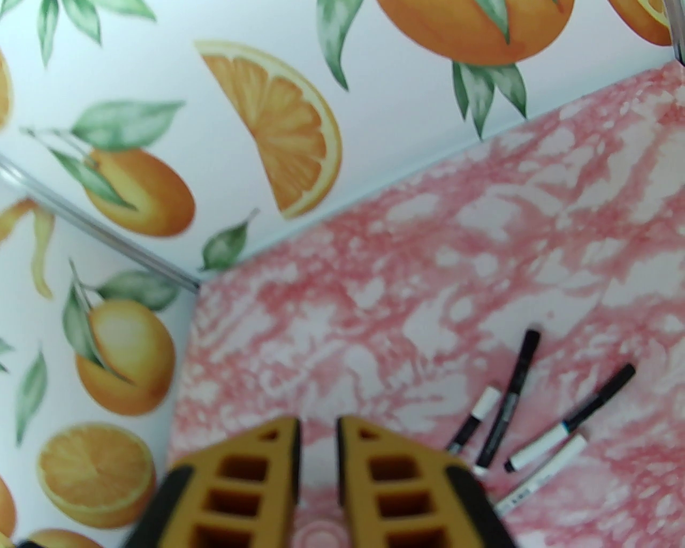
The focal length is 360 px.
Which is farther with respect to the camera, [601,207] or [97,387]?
[97,387]

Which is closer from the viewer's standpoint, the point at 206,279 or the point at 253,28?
the point at 253,28

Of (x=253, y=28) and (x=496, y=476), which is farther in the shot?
(x=253, y=28)

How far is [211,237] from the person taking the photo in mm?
748

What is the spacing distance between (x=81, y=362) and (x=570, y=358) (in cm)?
85.1

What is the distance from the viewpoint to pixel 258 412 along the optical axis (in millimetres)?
502

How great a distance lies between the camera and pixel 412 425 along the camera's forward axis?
1.103 feet

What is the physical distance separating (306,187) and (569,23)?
501mm

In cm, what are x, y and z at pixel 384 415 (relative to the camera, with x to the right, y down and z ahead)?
(7.0, 17.4, 36.5)

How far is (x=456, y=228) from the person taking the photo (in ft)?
1.375

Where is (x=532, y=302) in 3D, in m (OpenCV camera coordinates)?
(0.210, 0.044, 0.309)

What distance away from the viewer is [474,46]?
351 millimetres

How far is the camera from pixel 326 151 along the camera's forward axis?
530mm

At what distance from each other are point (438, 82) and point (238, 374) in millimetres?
548

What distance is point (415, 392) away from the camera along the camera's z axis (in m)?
0.355

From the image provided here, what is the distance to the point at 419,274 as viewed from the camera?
1.403ft

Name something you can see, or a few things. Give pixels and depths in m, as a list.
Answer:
- round pink cap [322,535]: 0.323 m

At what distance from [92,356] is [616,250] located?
36.27 inches
